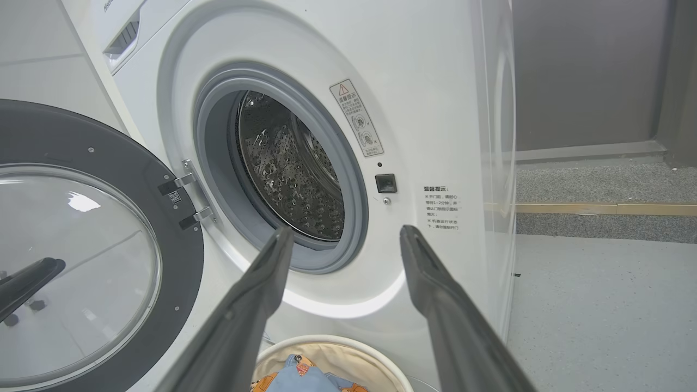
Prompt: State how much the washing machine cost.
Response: The photo can't show its price.

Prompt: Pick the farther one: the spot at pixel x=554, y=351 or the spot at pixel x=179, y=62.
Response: the spot at pixel x=554, y=351

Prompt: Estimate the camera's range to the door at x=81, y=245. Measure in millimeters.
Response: around 395 millimeters

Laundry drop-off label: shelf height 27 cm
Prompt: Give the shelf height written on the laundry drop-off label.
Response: 27 cm

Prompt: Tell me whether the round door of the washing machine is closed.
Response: No, it is open.

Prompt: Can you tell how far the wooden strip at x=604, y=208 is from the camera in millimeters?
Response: around 739 millimeters

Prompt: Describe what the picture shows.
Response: A gripper's two dark fingers point toward a white front-loading washing machine with its round door open, with a container of cloth items below it.

